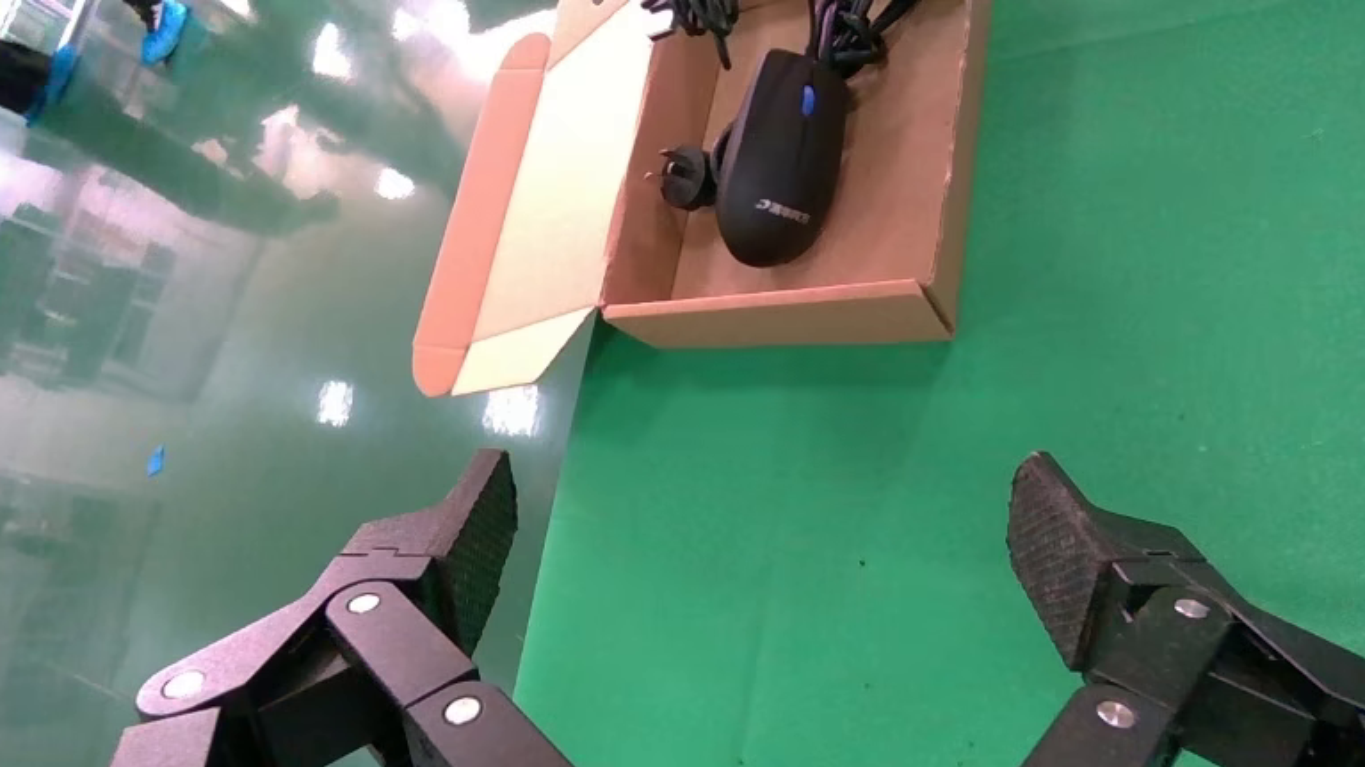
From where the picture was taken, the box seen at (570, 244) is about 20.3 inches away.
Tip to tip, the mouse seen at (778, 159) measures about 4.4 inches.
A string stretched from the mouse seen at (778, 159) to the box seen at (570, 244) would measure 6.9 inches.
